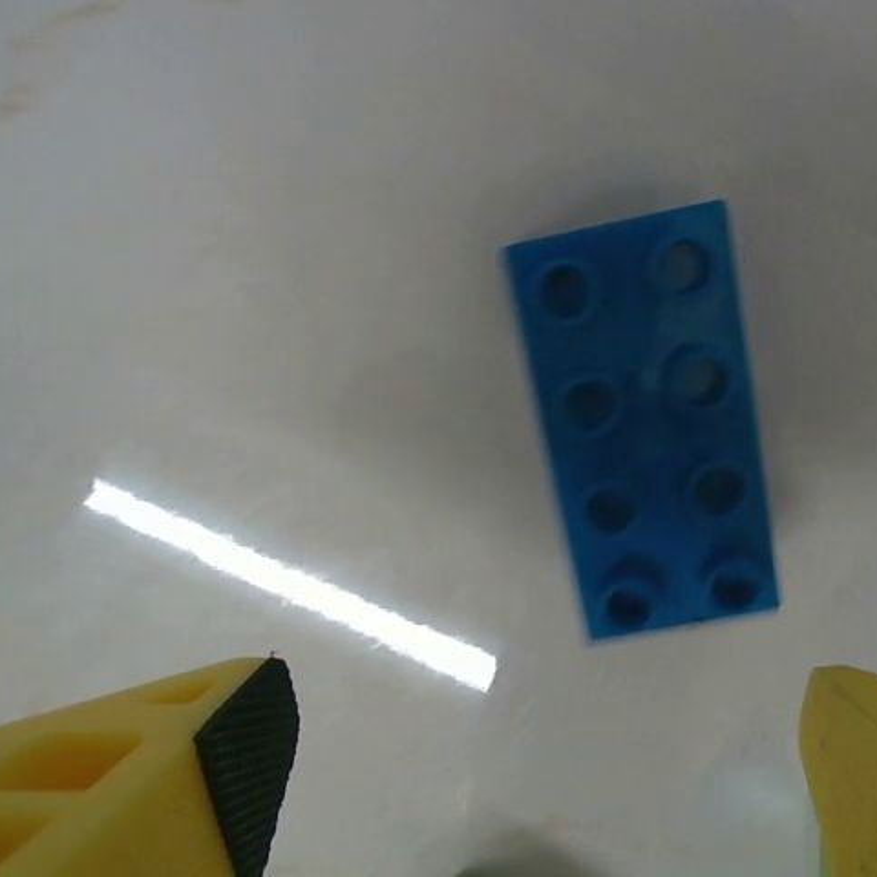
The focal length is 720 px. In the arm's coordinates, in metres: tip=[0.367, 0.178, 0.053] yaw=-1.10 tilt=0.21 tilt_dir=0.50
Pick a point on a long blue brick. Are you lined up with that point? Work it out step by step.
Long blue brick: at (658, 417)
Going straight down, the gripper lands at: (546, 570)
Gap right in the image ≈ 0.016 m
Gap up in the image ≈ 0.033 m
Image right, in the arm's axes = (cos(yaw), sin(yaw)) = (cos(-1.10), sin(-1.10)) = (0.454, -0.891)
Image up, in the arm's axes = (-sin(yaw), cos(yaw)) = (0.891, 0.454)
Move = gap right × image right + gap up × image up = 0.016 × (0.454, -0.891) + 0.033 × (0.891, 0.454) = (0.037, 0.001) m
Goal = tip + move = (0.367, 0.178) + (0.037, 0.001) = (0.404, 0.179) m
Distance to move = √(0.037² + 0.001²) = 0.037 m
Lined up (within 0.02 m)? 0.037 ≥ 0.02, so no
